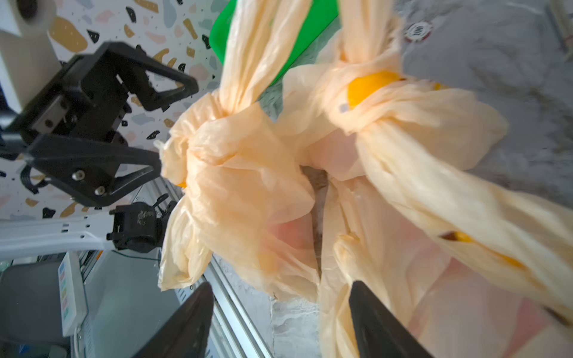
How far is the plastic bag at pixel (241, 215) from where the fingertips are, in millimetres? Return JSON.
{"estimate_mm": 66}
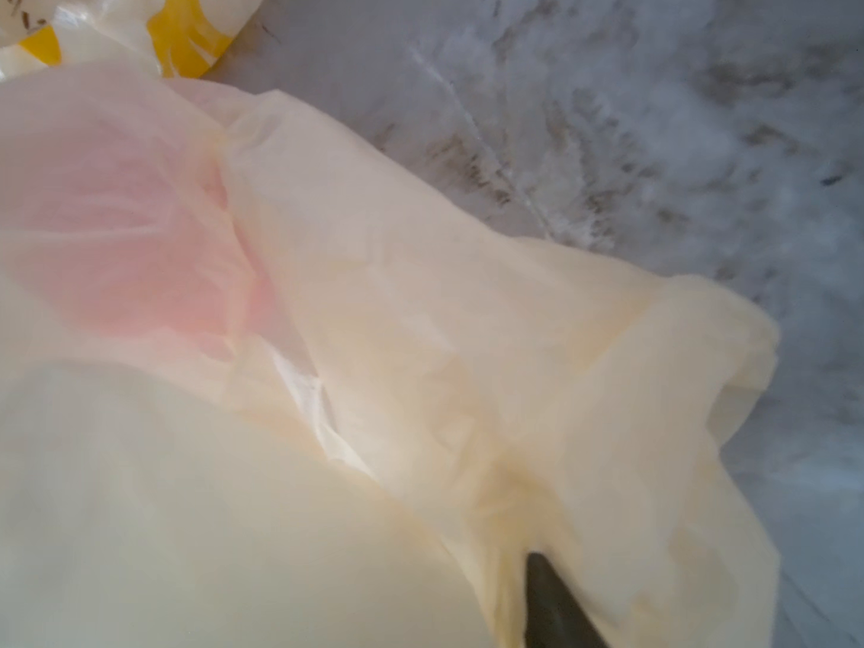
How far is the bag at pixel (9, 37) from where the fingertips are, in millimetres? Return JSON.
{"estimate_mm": 225}
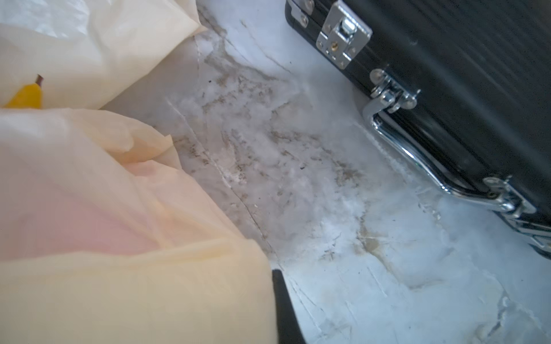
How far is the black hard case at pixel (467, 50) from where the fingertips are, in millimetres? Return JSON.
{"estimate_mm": 150}
